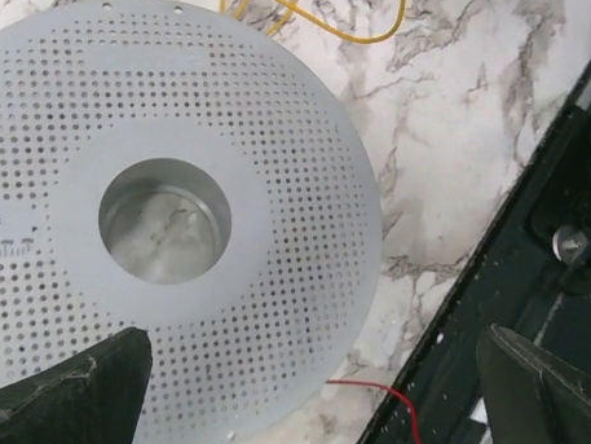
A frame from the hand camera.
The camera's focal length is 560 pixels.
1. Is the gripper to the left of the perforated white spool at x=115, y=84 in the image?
no
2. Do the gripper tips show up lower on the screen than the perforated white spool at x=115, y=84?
Yes.
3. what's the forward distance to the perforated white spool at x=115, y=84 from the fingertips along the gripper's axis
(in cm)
The forward distance from the fingertips along the approach axis to the perforated white spool at x=115, y=84 is 13.4 cm.
